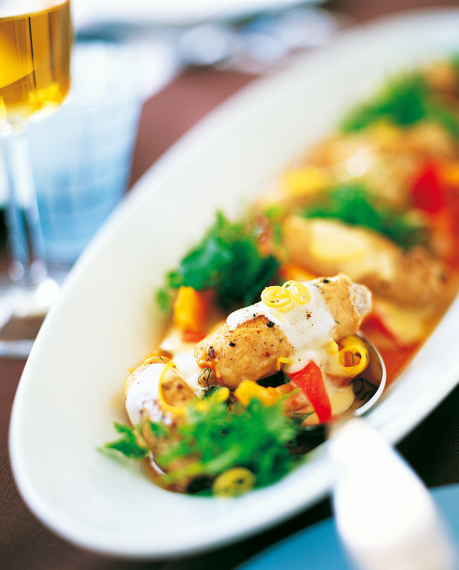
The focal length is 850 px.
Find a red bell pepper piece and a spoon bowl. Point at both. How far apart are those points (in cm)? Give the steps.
Red bell pepper piece: pixel (313, 389), depth ~ 35.3 cm
Spoon bowl: pixel (369, 378), depth ~ 37.4 cm
Gap in the image plane ~ 2.7 cm
Depth gap = 37.4 - 35.3 = 2.1 cm
Straight-line distance = sqrt(gap in the image plane**2 + depth gap**2) = sqrt(2.7**2 + 2.1**2) = 3.4 cm
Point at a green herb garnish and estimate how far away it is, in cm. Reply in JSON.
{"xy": [234, 440], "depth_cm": 32.2}
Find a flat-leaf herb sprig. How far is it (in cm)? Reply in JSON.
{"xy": [368, 215], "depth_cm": 49.1}
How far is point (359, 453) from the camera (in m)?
0.32
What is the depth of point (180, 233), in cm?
45.7
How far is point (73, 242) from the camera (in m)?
0.52
